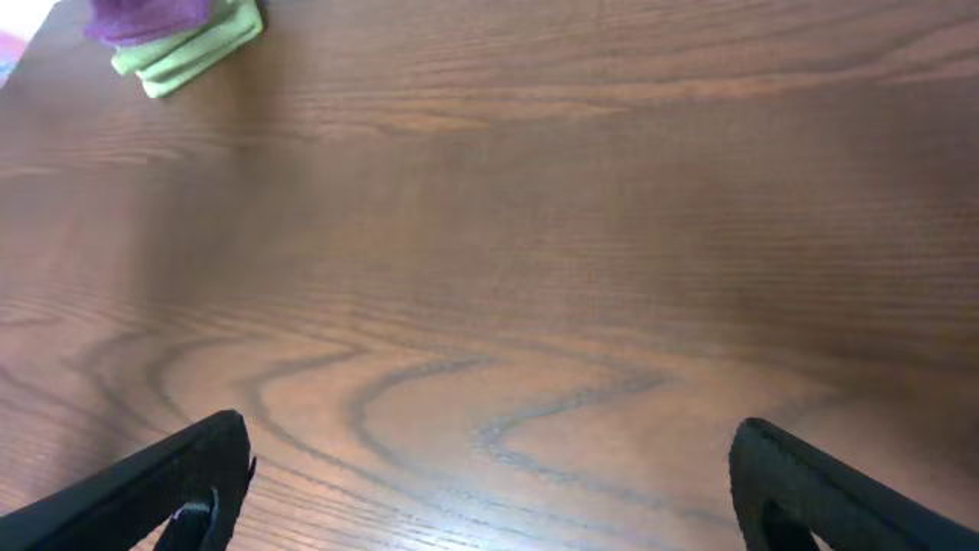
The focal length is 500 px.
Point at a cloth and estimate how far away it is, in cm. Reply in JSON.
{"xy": [130, 22], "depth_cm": 50.8}
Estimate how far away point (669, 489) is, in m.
0.247
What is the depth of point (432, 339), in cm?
32.7
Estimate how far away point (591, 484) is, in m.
0.261
